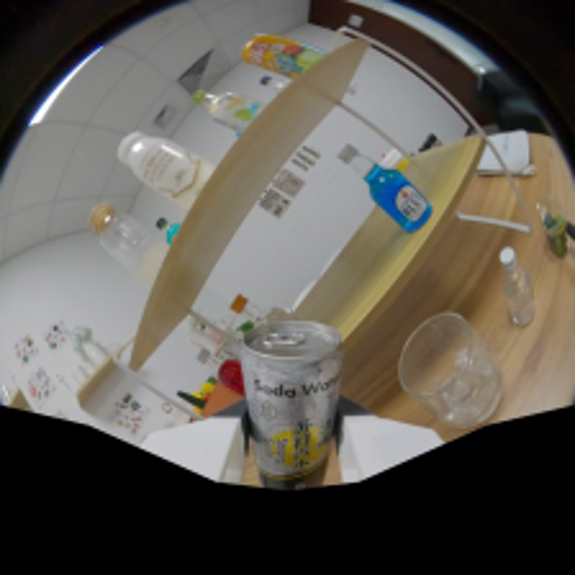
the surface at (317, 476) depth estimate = 93 mm
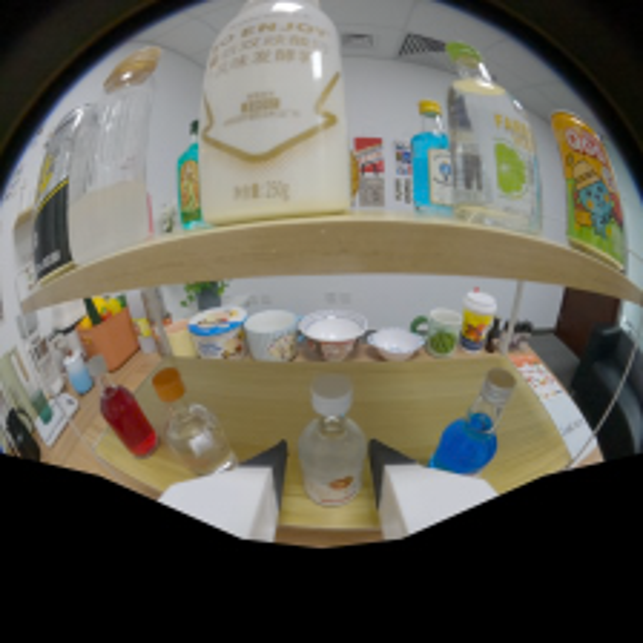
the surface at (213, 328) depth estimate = 504 mm
